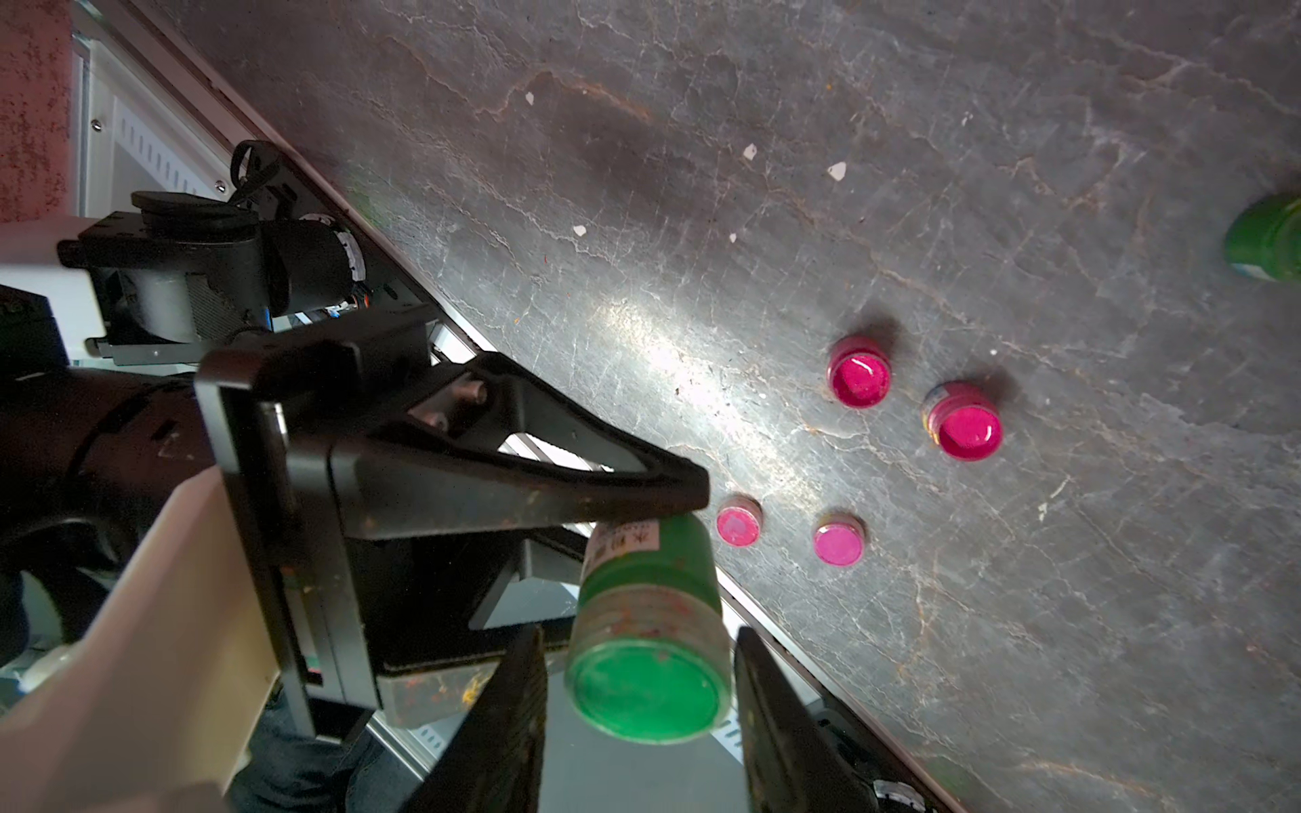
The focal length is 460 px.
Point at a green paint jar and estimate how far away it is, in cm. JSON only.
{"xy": [648, 670], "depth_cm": 8.7}
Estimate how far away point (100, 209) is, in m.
0.460
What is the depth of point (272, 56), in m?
0.341
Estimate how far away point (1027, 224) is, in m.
0.228
